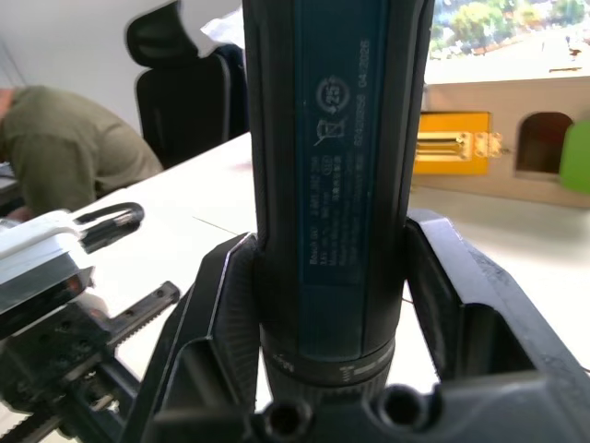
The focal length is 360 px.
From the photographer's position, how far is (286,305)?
0.269 ft

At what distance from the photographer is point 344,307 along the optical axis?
0.080 m

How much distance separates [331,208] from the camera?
7.1 cm

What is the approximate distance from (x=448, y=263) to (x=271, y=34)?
0.170 ft

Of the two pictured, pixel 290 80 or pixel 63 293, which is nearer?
pixel 290 80

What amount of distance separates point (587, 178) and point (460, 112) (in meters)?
0.116

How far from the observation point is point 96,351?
163 millimetres

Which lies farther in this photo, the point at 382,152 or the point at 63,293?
the point at 63,293

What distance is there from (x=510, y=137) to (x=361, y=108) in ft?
1.049

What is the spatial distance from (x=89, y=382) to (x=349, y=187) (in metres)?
0.158

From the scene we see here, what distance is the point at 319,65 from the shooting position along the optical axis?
0.204 ft

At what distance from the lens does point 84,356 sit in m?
0.158

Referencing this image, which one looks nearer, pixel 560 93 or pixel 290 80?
pixel 290 80

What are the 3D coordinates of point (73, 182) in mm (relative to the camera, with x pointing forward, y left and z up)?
(846, 521, 85)

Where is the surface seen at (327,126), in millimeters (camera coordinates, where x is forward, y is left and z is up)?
(65, -6, 17)

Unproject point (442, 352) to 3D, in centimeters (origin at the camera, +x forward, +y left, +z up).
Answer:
(6.6, -2.7, -2.5)

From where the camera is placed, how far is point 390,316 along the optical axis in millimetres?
86

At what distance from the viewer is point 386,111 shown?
66mm

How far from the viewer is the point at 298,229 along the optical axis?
0.073 meters

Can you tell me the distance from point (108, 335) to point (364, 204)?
0.152 m

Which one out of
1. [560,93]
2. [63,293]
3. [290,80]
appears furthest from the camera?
[560,93]

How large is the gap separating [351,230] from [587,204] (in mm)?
343

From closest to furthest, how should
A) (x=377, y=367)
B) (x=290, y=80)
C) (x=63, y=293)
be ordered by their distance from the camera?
(x=290, y=80), (x=377, y=367), (x=63, y=293)
